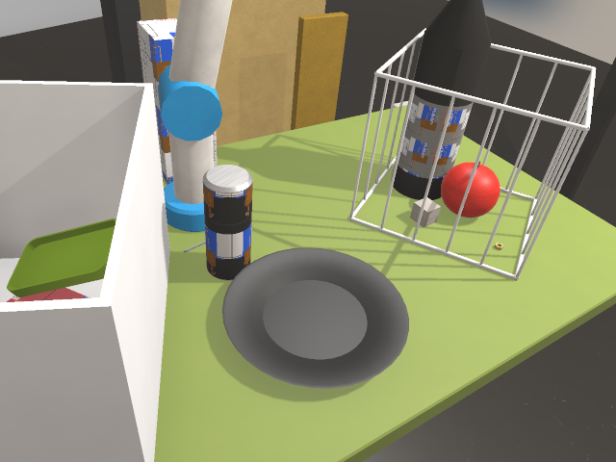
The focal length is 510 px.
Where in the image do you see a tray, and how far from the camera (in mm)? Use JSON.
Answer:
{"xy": [63, 259], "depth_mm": 534}

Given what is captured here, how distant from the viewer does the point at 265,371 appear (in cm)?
49.5

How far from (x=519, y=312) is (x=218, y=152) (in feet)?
1.685

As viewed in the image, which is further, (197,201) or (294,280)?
(197,201)

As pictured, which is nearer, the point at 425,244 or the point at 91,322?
the point at 91,322

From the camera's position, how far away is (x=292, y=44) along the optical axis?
2.472 m

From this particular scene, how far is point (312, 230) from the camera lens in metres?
0.702

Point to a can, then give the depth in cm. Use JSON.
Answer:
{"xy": [227, 219], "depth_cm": 55.0}

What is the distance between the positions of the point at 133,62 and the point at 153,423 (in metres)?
2.177

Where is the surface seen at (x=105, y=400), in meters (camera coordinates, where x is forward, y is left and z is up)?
(0.330, 0.131, -0.109)

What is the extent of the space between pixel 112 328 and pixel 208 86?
36.1 centimetres

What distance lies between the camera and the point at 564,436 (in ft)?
4.908

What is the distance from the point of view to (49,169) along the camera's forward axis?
541 millimetres

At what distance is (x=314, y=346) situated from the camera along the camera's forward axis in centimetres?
54.2

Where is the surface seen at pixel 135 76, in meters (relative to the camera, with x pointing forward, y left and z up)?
(2.340, 0.791, 0.707)

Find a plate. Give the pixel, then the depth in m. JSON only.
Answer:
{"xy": [316, 318], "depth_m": 0.572}

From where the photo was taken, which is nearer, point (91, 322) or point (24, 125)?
point (91, 322)

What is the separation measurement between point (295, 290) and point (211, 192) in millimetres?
156

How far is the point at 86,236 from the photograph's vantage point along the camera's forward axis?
548 millimetres

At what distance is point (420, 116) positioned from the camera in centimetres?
71.3

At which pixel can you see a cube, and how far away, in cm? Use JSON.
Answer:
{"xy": [427, 214], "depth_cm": 71.6}
